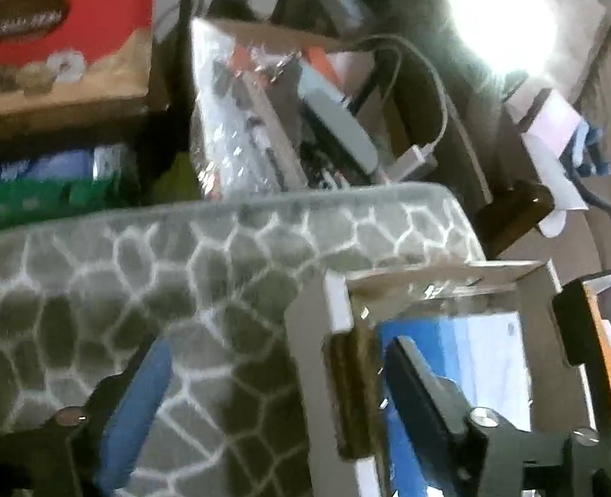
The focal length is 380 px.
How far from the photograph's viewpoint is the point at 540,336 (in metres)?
0.224

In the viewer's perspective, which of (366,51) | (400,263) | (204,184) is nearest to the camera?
(400,263)

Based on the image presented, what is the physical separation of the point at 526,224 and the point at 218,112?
0.432m

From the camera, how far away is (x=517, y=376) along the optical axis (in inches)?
6.73

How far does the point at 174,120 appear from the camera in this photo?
51.8cm

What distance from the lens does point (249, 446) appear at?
173 mm

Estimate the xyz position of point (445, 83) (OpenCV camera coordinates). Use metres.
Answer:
(0.217, -0.249, 0.513)

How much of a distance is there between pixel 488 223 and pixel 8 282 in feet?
1.656

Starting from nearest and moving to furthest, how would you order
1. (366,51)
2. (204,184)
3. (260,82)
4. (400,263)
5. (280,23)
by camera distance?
(400,263)
(204,184)
(260,82)
(366,51)
(280,23)

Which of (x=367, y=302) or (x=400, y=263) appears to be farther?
(x=400, y=263)

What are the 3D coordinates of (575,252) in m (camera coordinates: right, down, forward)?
(0.626, 0.011, 0.716)

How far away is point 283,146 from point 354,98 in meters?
0.179

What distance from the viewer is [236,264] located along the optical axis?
21.5cm

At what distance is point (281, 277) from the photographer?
0.222 m

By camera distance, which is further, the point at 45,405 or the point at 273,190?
the point at 273,190

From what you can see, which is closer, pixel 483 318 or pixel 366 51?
pixel 483 318

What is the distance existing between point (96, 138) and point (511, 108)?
0.848 meters

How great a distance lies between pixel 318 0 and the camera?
77.4 cm

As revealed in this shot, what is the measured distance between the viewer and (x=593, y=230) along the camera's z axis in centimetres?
81.8

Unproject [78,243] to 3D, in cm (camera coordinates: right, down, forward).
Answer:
(-12.5, -0.3, 18.4)

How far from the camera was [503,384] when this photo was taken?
0.164m

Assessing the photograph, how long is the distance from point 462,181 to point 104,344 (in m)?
0.473

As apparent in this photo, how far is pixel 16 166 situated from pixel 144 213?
45.9 cm
